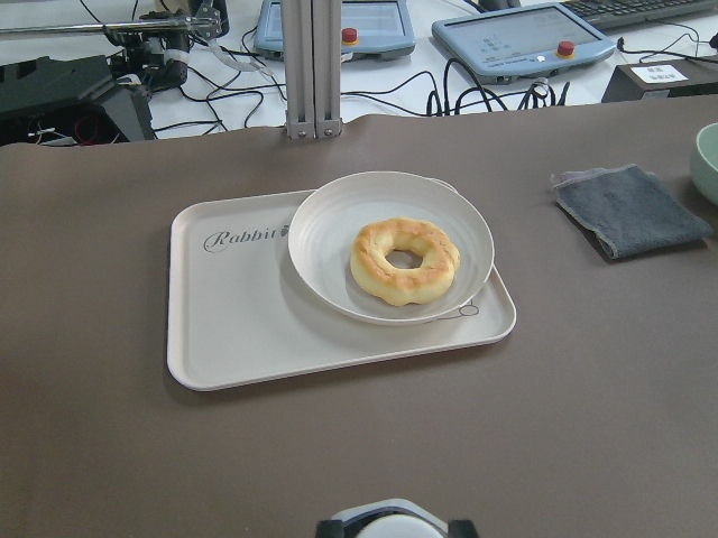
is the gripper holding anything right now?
no, nothing
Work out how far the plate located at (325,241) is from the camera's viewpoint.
about 52.7 cm
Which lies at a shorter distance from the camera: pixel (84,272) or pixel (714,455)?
pixel (714,455)
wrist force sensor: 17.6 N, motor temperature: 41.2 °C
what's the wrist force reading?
17.6 N
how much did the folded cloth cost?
i can't tell its price from a photo.
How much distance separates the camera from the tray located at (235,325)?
about 46.4 cm
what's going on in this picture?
a ring-shaped bread or donut sits on a white plate over a tray on a brown table, with a grey cloth to the right and cables and control devices behind.
